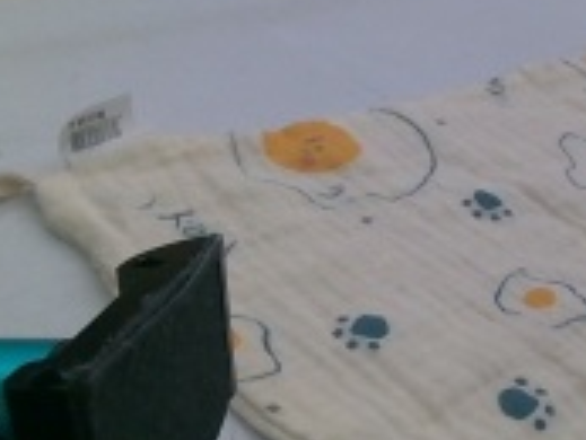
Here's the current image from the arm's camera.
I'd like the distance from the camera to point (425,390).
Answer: Around 7.6 inches
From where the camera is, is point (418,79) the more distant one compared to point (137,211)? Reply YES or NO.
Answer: YES
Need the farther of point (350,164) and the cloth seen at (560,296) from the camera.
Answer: Point (350,164)
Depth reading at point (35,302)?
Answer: Around 8.6 inches
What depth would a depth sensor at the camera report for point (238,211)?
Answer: Around 10.0 inches
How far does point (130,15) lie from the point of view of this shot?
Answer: Around 14.9 inches
